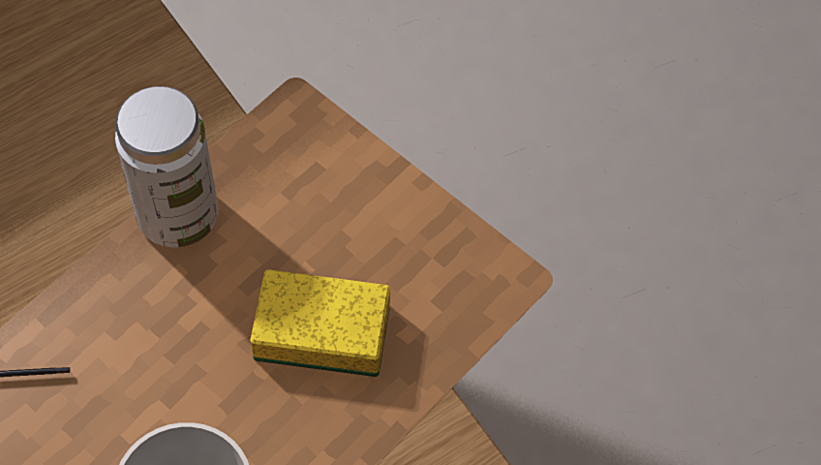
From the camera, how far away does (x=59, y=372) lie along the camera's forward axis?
116.8 centimetres

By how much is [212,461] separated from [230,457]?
0.027m

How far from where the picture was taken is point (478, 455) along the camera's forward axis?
115.0 centimetres

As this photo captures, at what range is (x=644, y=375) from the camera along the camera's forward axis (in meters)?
2.038

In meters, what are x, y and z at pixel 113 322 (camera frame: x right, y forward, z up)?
(-0.220, 1.197, -0.066)

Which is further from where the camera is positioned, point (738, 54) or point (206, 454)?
point (738, 54)

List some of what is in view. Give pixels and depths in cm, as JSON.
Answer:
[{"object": "sponge", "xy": [320, 323], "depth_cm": 116.2}]

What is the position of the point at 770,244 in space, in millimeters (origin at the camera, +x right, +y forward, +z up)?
(474, 2132, -16)

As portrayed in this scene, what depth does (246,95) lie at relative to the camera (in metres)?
2.235

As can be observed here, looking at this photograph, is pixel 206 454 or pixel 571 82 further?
pixel 571 82

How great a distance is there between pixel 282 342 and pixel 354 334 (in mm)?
52

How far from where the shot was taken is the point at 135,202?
3.892 feet

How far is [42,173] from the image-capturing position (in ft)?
4.129

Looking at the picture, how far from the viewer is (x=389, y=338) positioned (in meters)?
1.194

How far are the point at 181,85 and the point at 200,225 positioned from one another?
14.8 cm

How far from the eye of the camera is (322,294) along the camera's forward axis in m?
1.174

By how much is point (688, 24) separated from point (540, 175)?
33.7cm

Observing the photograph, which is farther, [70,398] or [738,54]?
[738,54]
